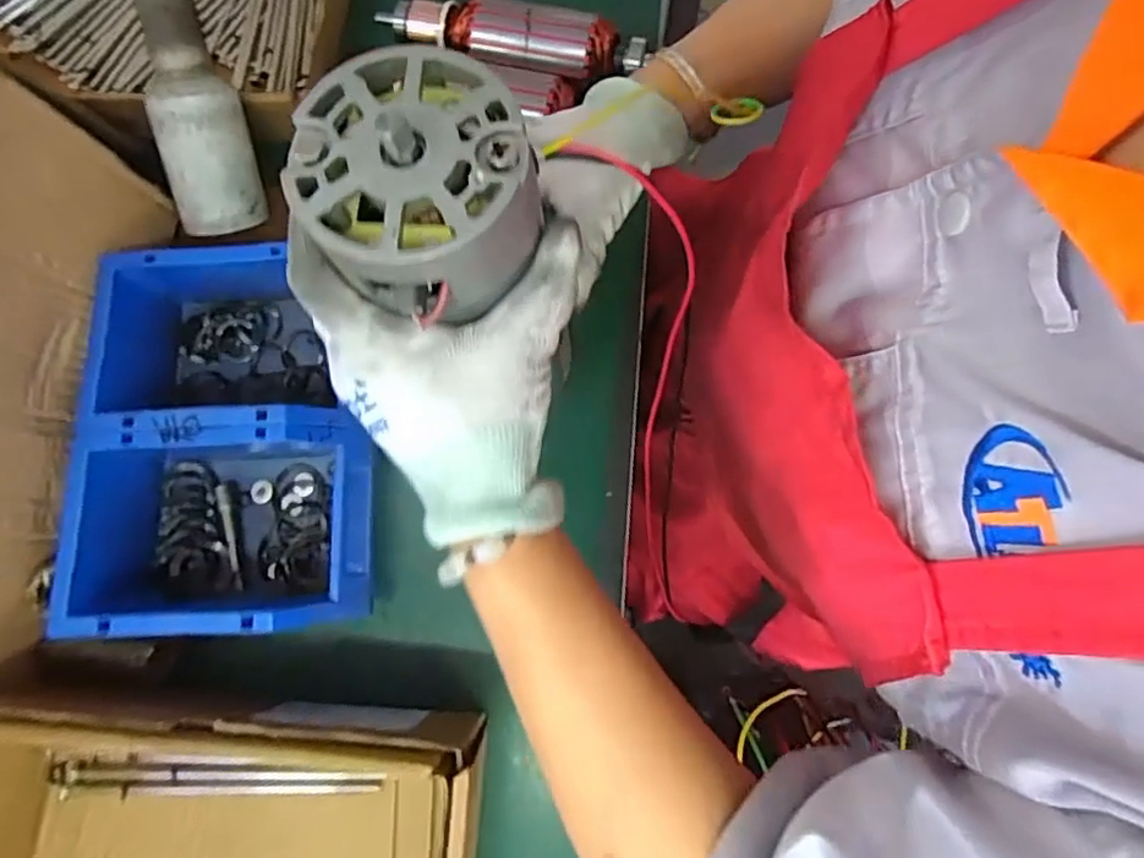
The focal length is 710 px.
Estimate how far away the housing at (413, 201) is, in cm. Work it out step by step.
Opposite edges: (420, 44), (420, 322)
Actual size ≈ 9.8 cm
Size in pixels = 322 − 44 = 278 px
Distance from the camera = focal length × actual size ÷ size in pixels = 710 × 9.8 ÷ 278 = 25.0 cm
